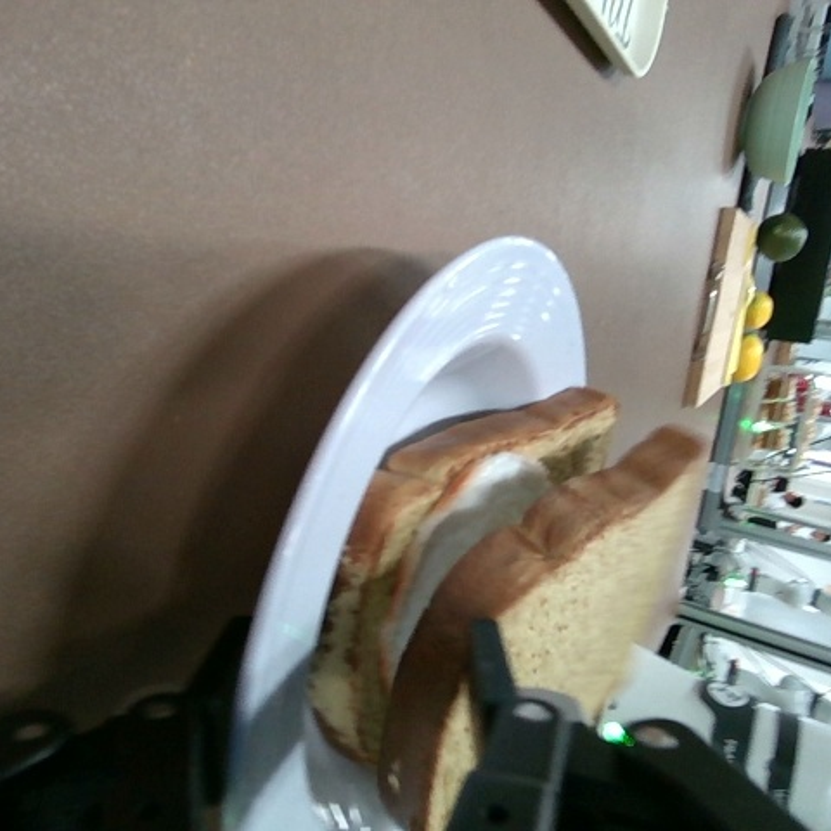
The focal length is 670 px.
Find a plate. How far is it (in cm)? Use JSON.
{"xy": [489, 338], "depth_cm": 20.2}
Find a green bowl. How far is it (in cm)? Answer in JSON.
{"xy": [773, 130], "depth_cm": 73.7}
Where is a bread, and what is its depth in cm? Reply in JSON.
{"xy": [568, 580], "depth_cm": 17.6}
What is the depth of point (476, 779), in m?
0.091
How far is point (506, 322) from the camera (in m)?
0.205
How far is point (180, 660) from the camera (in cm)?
15.7
